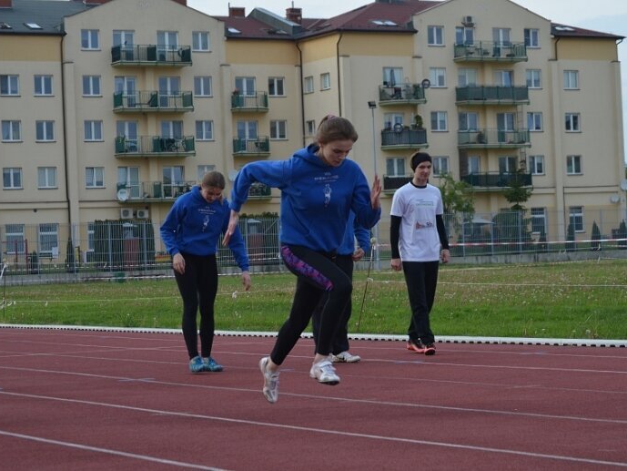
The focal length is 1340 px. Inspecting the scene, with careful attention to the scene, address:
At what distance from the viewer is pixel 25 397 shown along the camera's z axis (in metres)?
11.2

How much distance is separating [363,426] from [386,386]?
2.63m

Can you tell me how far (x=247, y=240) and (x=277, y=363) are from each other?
1954 inches

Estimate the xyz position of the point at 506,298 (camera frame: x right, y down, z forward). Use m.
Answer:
(3.47, 1.13, 24.11)

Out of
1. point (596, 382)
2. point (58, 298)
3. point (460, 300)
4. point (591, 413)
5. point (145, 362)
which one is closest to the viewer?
point (591, 413)

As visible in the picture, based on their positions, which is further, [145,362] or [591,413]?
[145,362]

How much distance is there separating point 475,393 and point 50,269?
46017 millimetres

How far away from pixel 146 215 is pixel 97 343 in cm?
6097

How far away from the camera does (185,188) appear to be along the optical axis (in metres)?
78.7

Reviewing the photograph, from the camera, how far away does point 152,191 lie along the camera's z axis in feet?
259

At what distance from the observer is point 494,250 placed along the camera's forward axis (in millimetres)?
63213

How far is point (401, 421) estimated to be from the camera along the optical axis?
8.91 metres

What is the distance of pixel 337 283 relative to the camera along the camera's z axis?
366 inches

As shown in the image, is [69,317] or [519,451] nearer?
[519,451]

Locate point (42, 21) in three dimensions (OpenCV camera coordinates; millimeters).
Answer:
(-15607, -12308, 77073)

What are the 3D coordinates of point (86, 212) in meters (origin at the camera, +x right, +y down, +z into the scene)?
(-13.08, -1.31, 77.32)

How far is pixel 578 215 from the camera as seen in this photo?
68.5 metres

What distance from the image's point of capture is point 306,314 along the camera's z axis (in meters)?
9.47

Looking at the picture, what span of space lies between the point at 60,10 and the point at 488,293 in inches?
2288

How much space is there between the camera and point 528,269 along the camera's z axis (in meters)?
46.1

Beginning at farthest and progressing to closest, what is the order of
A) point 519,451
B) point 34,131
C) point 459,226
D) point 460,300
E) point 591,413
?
point 34,131
point 459,226
point 460,300
point 591,413
point 519,451

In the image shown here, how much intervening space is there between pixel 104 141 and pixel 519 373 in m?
67.2

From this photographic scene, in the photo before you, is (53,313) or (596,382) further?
(53,313)
